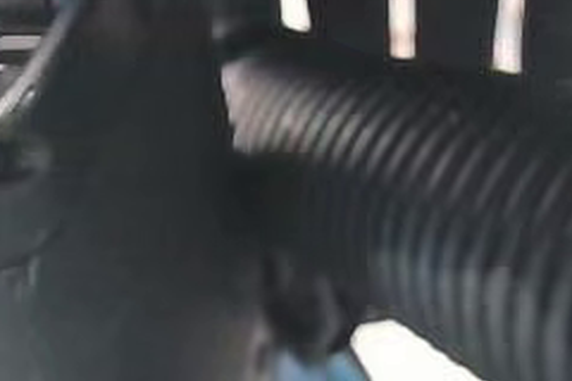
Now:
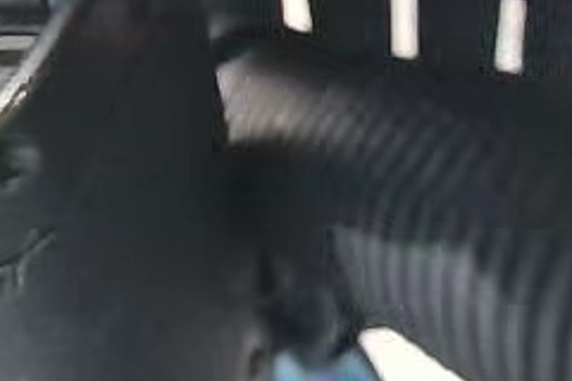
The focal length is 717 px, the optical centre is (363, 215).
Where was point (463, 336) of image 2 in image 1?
on the gripper
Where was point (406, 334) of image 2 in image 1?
on the gripper
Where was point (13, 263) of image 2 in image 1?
on the gripper
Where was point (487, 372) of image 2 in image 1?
on the gripper
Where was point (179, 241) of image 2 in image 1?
on the gripper
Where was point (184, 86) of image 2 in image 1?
on the gripper
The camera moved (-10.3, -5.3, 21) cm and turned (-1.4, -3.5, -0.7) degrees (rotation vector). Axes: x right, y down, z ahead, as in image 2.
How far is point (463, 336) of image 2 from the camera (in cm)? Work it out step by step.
In image 1: it moves with the camera, so can't triangulate
Depth ≈ 6.6 cm
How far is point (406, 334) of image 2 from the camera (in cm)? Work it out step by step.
In image 1: it moves with the camera, so can't triangulate
Depth ≈ 7.5 cm
